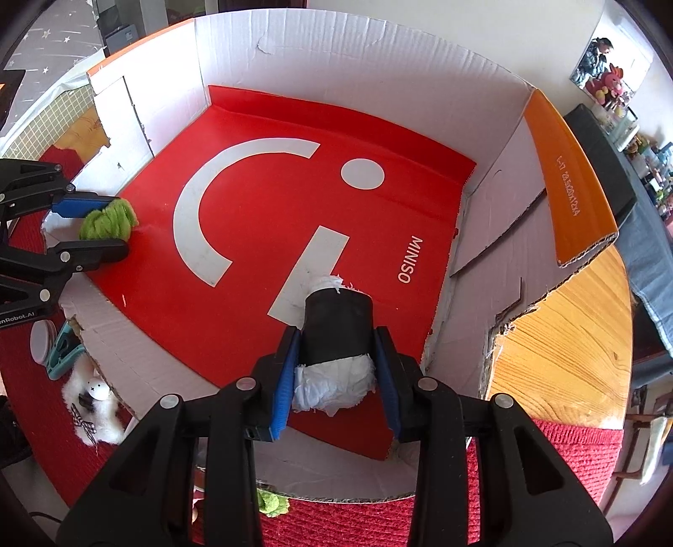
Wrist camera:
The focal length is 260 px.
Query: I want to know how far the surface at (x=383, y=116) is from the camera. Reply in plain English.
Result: The estimated depth of the surface at (x=383, y=116) from the camera is 16.9cm.
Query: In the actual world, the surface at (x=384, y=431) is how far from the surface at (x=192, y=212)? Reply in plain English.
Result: The actual distance between the surface at (x=384, y=431) and the surface at (x=192, y=212) is close to 17.6cm.
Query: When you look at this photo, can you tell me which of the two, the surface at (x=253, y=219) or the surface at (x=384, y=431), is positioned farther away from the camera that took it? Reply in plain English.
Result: In terms of distance to the camera, between the surface at (x=253, y=219) and the surface at (x=384, y=431) the larger belongs to the surface at (x=253, y=219).
